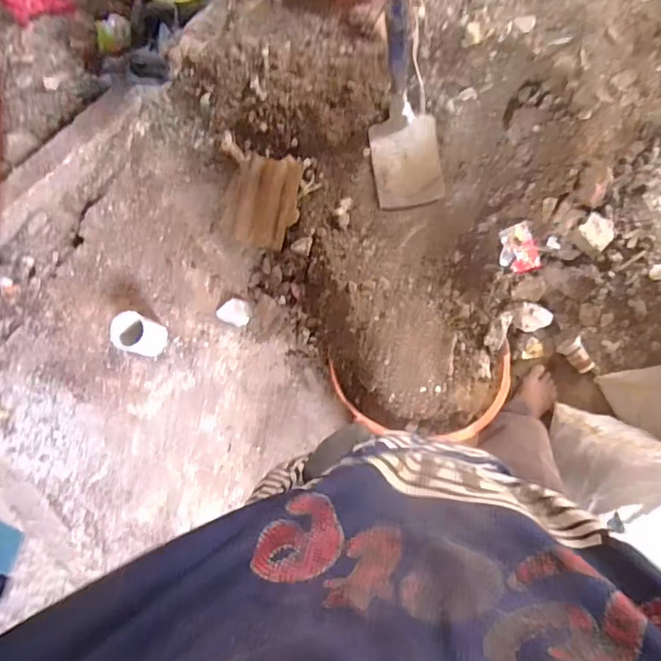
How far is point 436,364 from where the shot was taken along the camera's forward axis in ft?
3.825

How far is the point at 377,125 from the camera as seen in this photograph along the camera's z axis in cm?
133.5

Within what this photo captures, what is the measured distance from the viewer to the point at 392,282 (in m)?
1.305

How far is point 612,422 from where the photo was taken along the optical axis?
1.116 meters

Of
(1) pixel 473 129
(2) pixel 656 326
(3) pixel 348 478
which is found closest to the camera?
(3) pixel 348 478

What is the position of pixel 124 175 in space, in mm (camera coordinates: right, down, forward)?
(-527, -394, 1386)

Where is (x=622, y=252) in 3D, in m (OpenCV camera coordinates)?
(0.706, -0.185, 1.215)

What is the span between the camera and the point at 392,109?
1.322 metres

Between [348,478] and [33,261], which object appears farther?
[33,261]

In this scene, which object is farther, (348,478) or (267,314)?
(267,314)

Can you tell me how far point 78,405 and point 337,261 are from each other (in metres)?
0.777

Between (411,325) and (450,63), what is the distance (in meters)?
0.647

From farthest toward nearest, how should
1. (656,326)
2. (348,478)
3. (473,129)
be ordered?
(473,129)
(656,326)
(348,478)

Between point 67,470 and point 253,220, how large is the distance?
81.0cm

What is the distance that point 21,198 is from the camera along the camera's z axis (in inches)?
52.70

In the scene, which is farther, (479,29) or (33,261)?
(33,261)

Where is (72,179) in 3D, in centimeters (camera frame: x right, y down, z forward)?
(-64.7, -37.6, 136.4)

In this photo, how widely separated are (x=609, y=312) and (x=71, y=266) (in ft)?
4.511

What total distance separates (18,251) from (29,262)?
0.035 meters

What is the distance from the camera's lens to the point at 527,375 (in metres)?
1.287

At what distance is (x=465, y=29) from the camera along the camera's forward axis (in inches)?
48.57

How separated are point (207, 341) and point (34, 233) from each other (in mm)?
519

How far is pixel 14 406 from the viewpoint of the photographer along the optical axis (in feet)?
4.462
